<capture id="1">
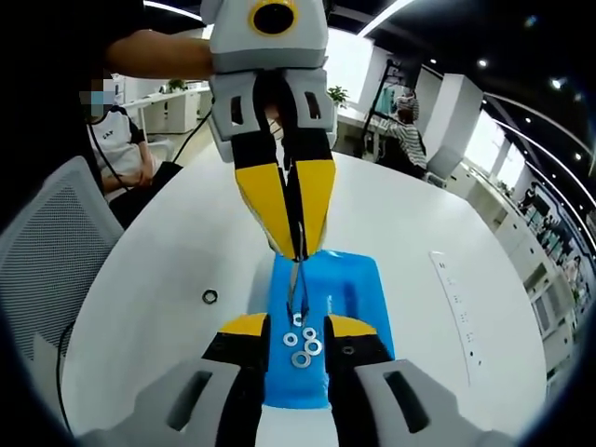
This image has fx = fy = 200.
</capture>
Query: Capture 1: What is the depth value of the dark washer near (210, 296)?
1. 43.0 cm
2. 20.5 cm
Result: 2.
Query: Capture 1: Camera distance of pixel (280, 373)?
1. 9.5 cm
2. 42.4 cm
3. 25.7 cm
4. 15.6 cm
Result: 4.
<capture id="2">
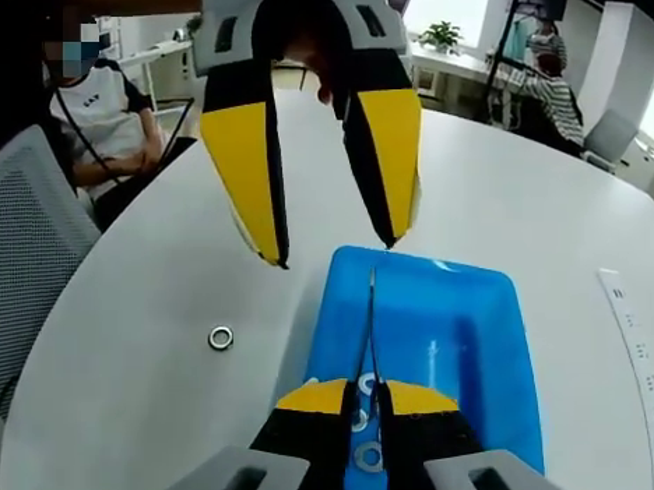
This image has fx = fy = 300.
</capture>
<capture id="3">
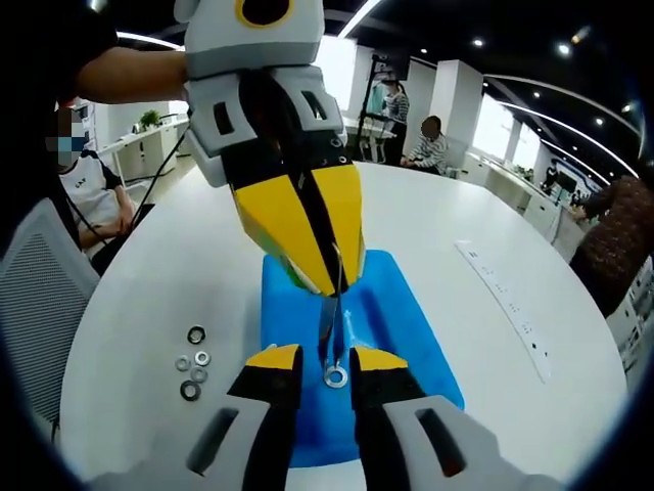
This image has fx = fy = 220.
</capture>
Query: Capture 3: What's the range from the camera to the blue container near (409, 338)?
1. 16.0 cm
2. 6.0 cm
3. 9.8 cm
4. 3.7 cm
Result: 1.
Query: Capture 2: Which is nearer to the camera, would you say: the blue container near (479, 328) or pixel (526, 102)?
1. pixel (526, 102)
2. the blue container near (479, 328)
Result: 2.
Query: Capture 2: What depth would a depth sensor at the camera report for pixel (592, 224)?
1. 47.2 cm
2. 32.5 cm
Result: 2.
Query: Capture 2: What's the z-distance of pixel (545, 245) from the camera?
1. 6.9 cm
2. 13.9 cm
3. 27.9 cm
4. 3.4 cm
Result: 3.
